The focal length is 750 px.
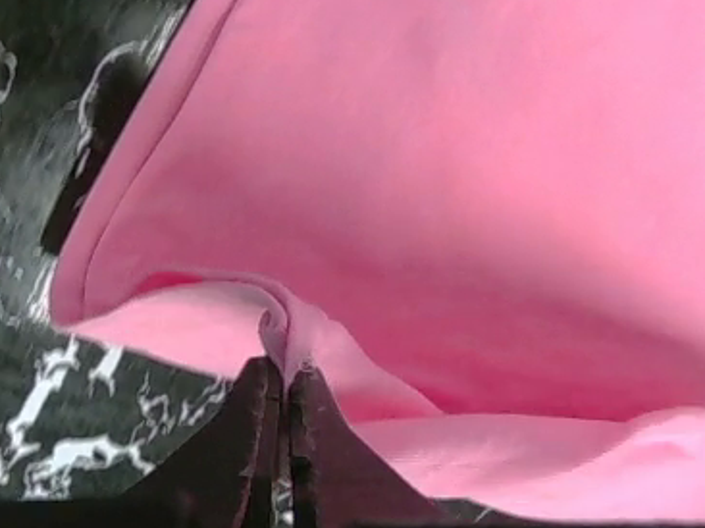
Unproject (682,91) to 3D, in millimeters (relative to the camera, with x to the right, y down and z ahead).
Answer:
(115, -60, 271)

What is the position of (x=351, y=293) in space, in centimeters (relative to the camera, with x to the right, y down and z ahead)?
(-0.1, 1.0, 26.0)

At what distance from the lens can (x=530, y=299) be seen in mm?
292

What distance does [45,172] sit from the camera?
0.659 ft

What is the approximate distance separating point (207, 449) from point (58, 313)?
147 mm

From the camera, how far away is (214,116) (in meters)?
0.211

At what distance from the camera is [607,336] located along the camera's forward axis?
0.319m

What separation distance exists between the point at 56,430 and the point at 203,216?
3.53 inches

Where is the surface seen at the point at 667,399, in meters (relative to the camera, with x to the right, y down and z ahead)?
(0.146, 0.063, 0.358)

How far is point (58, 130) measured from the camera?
0.646ft

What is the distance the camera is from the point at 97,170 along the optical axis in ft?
0.677

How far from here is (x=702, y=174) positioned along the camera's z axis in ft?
0.967

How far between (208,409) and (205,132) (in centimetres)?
10.3

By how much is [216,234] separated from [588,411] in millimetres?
198

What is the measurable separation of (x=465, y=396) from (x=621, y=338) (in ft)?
0.241

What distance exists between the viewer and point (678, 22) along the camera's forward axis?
0.256 meters

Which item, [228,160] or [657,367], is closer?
[228,160]

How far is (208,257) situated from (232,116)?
0.046 meters

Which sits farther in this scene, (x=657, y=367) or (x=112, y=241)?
(x=657, y=367)

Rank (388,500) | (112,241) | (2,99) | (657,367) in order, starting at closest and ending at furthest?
(388,500), (2,99), (112,241), (657,367)

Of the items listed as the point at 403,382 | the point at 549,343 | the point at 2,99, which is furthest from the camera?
the point at 549,343

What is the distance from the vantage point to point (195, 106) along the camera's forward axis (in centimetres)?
20.8
